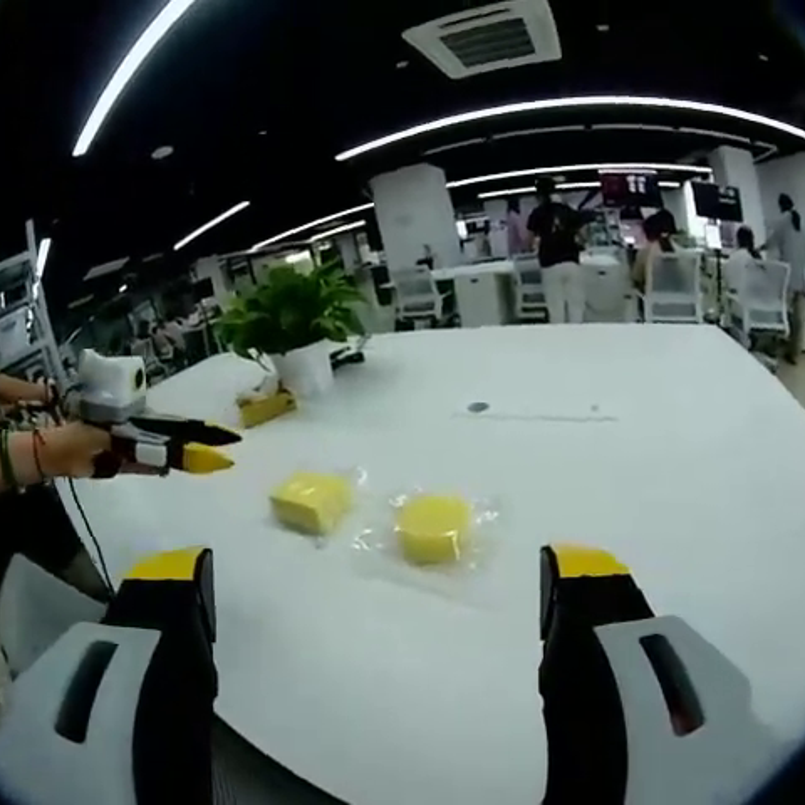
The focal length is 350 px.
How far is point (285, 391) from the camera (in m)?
0.825
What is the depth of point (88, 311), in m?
4.304
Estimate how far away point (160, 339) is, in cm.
495.1
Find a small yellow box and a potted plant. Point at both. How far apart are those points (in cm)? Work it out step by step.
Small yellow box: at (312, 502), depth ≈ 41.6 cm
Potted plant: at (297, 311), depth ≈ 78.3 cm
Gap across the image ≈ 34.2 cm
Depth gap = 78.3 − 41.6 = 36.7 cm
Straight-line distance = √(gap across the image² + depth gap²) = √(34.2² + 36.7²) = 50.2 cm
